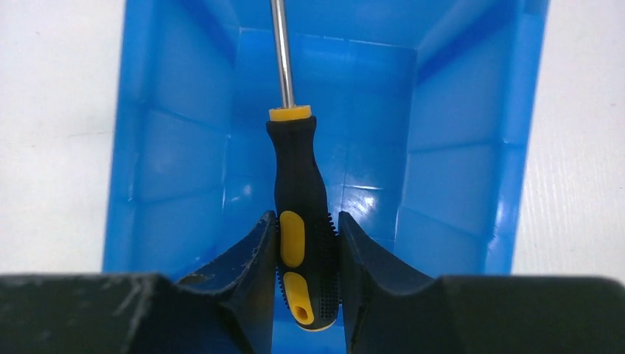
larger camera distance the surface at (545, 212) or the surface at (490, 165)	The surface at (545, 212).
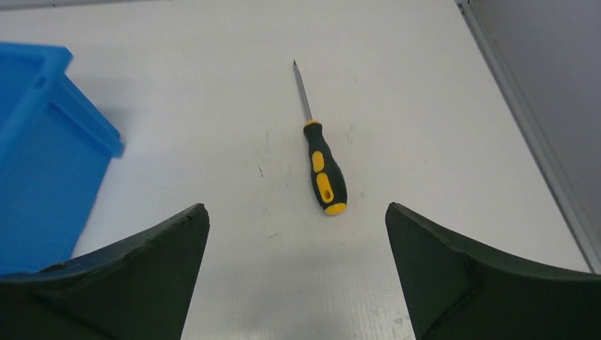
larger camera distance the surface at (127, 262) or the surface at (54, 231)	The surface at (54, 231).
